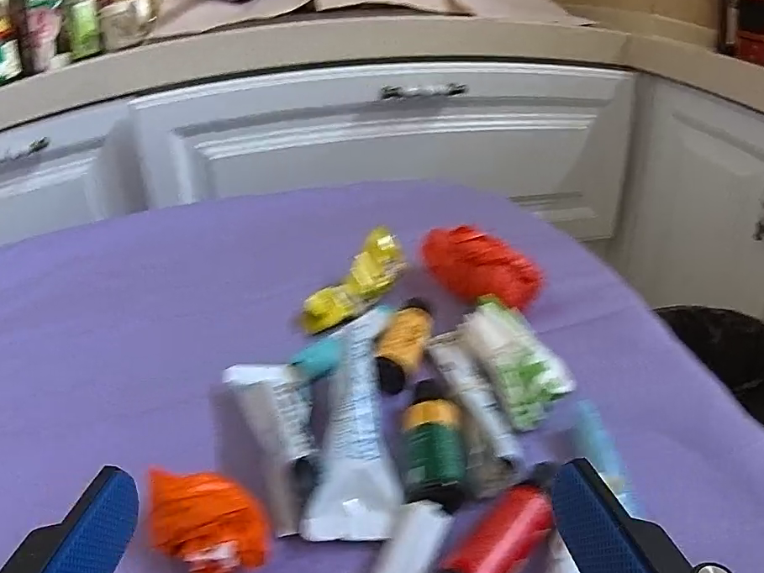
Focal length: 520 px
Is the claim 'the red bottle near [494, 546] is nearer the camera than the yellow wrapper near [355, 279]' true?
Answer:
yes
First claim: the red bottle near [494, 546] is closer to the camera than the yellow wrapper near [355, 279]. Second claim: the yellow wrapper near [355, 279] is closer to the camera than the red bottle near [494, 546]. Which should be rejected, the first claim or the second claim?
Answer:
the second claim
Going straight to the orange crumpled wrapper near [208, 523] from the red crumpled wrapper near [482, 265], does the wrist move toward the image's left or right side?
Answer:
left
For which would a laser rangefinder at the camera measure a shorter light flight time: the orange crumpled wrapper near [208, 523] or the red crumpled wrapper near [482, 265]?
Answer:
the orange crumpled wrapper
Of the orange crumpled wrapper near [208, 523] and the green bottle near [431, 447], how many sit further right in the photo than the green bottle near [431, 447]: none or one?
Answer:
none
